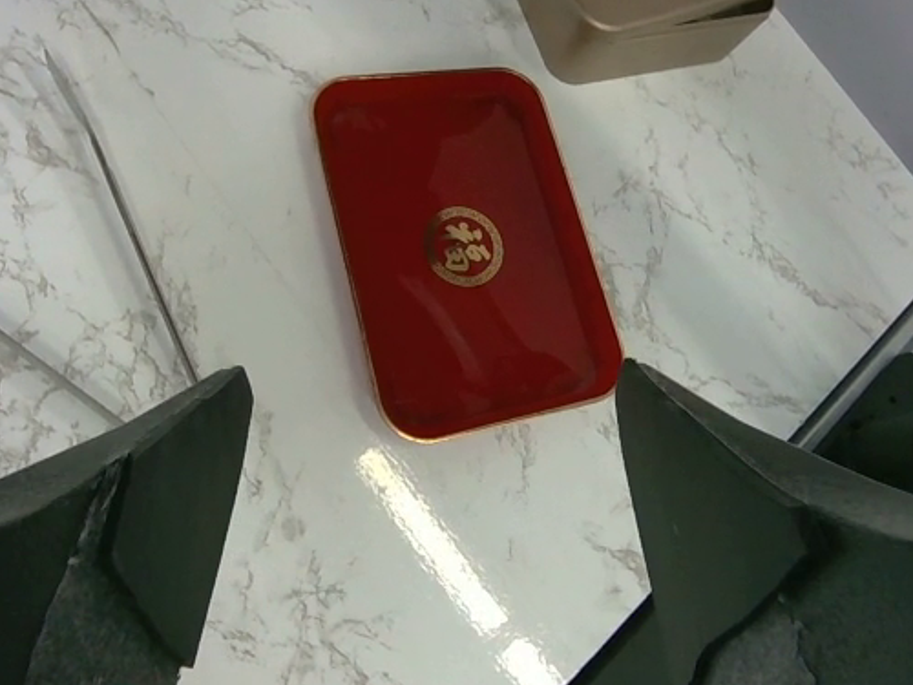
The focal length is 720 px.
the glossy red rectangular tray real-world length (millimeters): 239
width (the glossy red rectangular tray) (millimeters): 163
